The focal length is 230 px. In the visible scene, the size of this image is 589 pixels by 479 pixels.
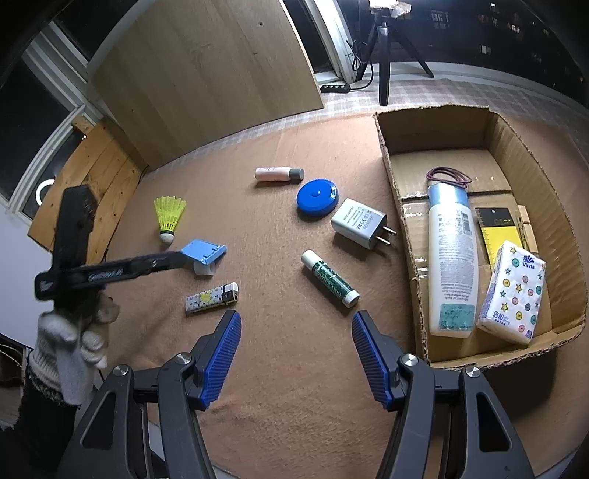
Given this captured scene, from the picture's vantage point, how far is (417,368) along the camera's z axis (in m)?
0.07

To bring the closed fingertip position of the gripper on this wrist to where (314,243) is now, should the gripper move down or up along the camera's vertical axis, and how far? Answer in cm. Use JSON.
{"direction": "up", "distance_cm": 5.0}

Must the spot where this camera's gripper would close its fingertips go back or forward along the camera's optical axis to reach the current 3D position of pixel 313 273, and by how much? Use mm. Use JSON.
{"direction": "forward", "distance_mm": 91}

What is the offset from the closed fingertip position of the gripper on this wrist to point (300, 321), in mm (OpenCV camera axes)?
(4, 27, 84)

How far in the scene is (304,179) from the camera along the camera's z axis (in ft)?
0.96

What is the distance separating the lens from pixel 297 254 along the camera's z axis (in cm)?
24.7

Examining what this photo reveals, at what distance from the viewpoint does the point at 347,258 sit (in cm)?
22.3

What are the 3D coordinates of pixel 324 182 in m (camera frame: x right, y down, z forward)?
(0.034, -0.088, 0.258)

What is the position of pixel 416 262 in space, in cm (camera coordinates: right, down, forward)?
(11.1, 0.6, 18.8)

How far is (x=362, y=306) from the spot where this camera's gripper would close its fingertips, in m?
0.09

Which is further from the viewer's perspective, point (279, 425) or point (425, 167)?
point (425, 167)

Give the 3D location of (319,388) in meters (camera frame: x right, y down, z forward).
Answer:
(0.022, 0.119, 0.179)

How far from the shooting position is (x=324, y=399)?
0.17 metres

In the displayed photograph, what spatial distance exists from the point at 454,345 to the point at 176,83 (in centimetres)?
62.9

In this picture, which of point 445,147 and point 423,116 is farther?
point 445,147

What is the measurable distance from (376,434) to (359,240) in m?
0.18

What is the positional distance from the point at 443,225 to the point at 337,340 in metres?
0.14

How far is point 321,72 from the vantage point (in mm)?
404

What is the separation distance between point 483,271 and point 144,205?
67.0cm

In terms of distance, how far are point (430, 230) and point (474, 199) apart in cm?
8.4

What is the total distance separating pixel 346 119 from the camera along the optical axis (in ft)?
1.04

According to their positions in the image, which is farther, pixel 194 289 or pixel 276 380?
pixel 194 289

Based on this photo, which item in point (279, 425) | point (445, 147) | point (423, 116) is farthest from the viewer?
point (445, 147)

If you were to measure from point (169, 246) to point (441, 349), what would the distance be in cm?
41.0

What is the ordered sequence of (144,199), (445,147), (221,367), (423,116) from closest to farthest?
1. (221,367)
2. (423,116)
3. (445,147)
4. (144,199)

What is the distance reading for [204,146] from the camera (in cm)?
48.2

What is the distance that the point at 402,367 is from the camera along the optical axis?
7.0 centimetres
